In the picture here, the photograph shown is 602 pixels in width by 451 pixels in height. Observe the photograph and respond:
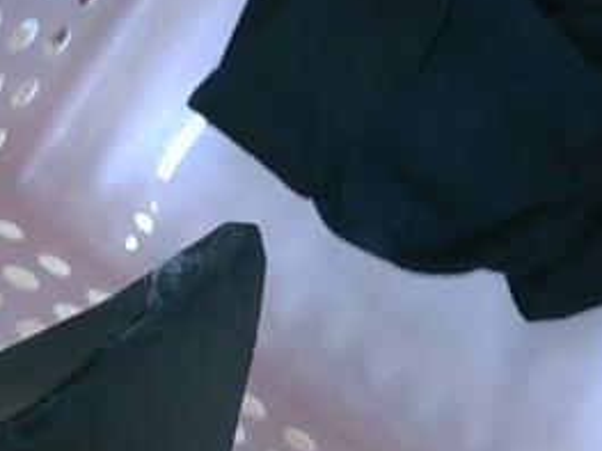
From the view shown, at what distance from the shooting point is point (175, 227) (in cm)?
27.1

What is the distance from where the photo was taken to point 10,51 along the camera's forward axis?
23.5cm

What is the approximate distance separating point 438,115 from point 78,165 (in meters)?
0.115

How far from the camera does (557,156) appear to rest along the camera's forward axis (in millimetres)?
188

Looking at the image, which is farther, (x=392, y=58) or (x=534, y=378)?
(x=534, y=378)

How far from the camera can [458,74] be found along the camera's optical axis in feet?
0.638

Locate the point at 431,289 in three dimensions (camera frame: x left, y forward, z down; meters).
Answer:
(-0.035, 0.258, 0.017)

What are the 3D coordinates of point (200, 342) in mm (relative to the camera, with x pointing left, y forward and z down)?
(11, 121, 13)

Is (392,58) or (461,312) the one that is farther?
(461,312)

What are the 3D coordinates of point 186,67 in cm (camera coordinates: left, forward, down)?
(2.9, 26.6, -4.2)

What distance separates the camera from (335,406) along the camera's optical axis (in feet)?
0.872

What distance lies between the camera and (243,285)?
0.142 m

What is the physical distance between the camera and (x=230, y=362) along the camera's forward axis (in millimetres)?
136

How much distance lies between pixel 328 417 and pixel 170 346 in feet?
0.524

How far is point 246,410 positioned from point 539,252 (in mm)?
84

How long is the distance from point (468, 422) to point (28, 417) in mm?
191

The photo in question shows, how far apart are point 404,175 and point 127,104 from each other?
9.6cm

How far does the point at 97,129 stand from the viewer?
0.273 metres

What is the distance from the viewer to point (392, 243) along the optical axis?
20.9cm

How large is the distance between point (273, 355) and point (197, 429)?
0.148 m
